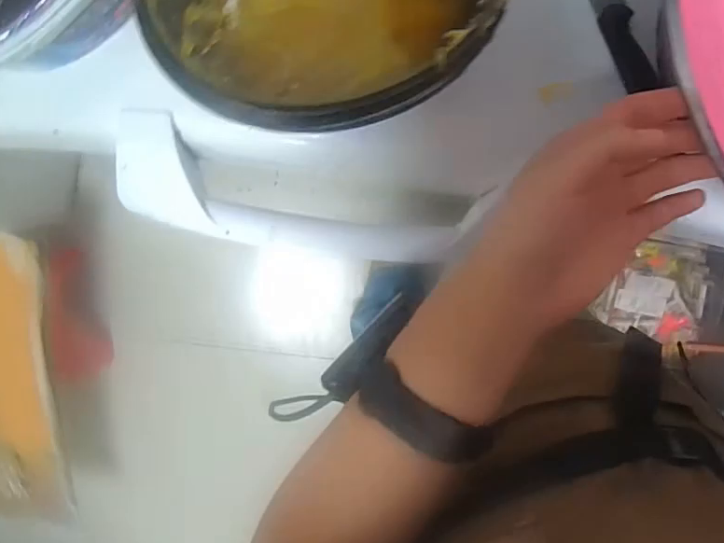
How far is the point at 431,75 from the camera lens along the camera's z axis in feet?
0.706

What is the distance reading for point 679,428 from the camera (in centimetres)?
30.9

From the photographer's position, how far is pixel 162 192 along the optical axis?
1.206 feet

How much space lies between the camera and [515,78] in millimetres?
356

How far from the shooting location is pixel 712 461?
10.98 inches

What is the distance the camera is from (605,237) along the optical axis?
0.273m

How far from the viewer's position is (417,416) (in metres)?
0.268

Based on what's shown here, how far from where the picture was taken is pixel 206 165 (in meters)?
0.404

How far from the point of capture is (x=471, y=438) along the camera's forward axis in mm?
265
